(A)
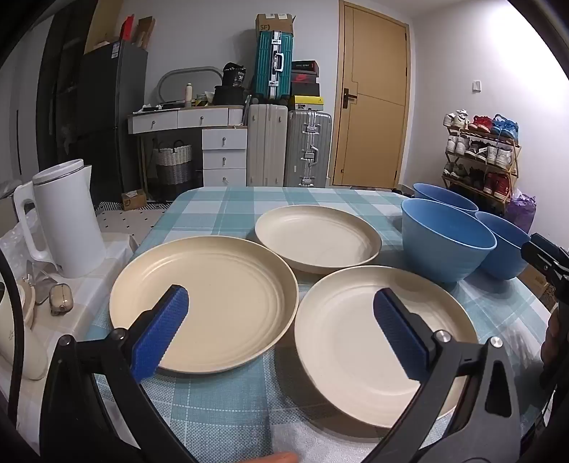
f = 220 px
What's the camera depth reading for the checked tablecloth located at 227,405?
0.15 m

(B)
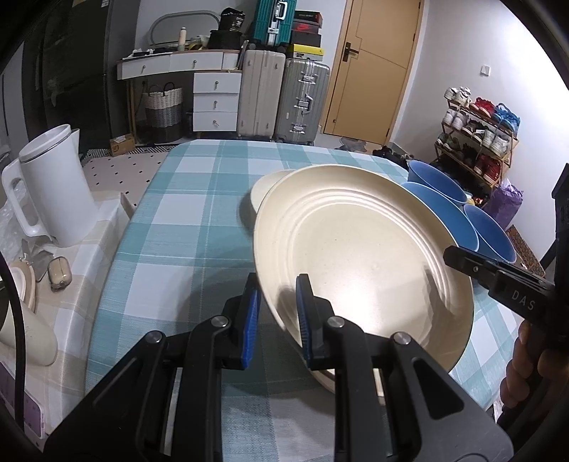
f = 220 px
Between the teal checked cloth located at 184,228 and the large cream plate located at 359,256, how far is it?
0.28 m

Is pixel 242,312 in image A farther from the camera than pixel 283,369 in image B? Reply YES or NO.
YES

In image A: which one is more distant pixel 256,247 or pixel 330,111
Pixel 330,111

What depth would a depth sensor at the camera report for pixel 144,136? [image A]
1.93 m

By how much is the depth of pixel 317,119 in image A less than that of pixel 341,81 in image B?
0.45 m

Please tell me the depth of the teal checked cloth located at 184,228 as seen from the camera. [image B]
0.34 m

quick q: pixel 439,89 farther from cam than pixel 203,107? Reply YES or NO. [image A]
YES

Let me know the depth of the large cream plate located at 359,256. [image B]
0.18 m

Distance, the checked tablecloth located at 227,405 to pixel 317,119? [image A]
1.97 m

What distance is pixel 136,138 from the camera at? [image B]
1.77 m

